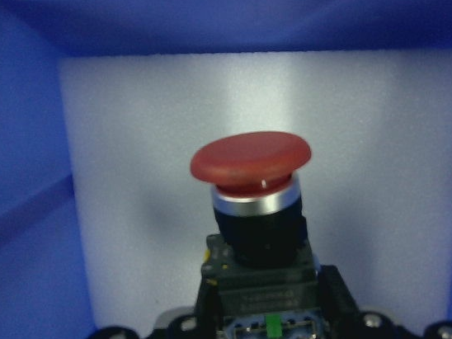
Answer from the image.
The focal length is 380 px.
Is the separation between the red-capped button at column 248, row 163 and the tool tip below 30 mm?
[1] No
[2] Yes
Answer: 1
